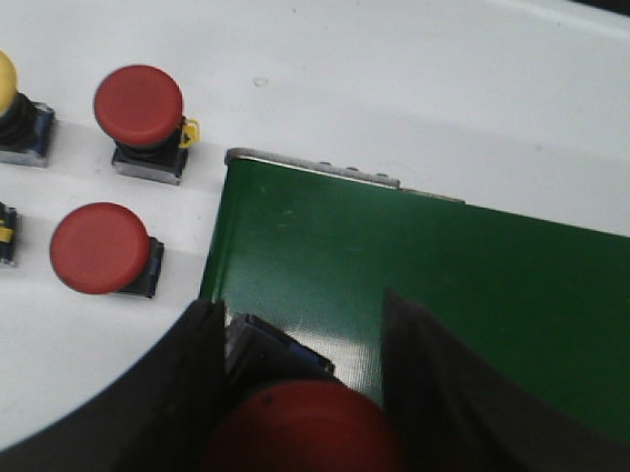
Prompt: camera to the spot at pixel (62, 191) distance pls
A: 168 mm
B: 292 mm
Response: B: 292 mm

Prompt: the camera and the spot at pixel (601, 445) less than 100 mm apart?
A: Yes
B: No
Response: A: Yes

Prompt: Give the depth of the spot at pixel (203, 467) relative to the camera.
A: 100 mm
B: 46 mm
Response: A: 100 mm

Prompt: How far away does the spot at pixel (279, 120) sit from the point where this was shot?
A: 322 mm
B: 788 mm
C: 1232 mm
D: 504 mm
Response: A: 322 mm

Prompt: what depth is the spot at pixel (579, 107) at
A: 248 mm
B: 361 mm
C: 527 mm
D: 170 mm
Response: B: 361 mm

Prompt: How far into the scene is the spot at pixel (108, 197), counting from the camera?
A: 39 mm
B: 295 mm
C: 150 mm
D: 76 mm
Response: B: 295 mm

Prompt: So how far away from us is the spot at pixel (223, 119) in this picture?
A: 1014 mm
B: 177 mm
C: 567 mm
D: 317 mm
Response: D: 317 mm

Prompt: Please estimate how far the spot at pixel (108, 197) lies from the spot at pixel (62, 191).
A: 24 mm
B: 42 mm
C: 76 mm
D: 13 mm
Response: A: 24 mm

